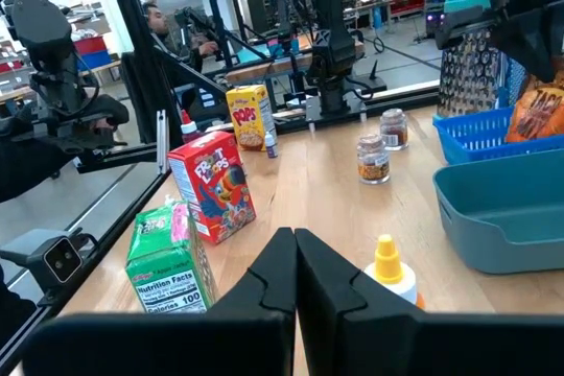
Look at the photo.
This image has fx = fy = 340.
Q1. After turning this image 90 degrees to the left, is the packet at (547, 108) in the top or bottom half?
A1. top

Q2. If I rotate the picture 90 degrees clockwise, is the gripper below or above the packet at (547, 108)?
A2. above

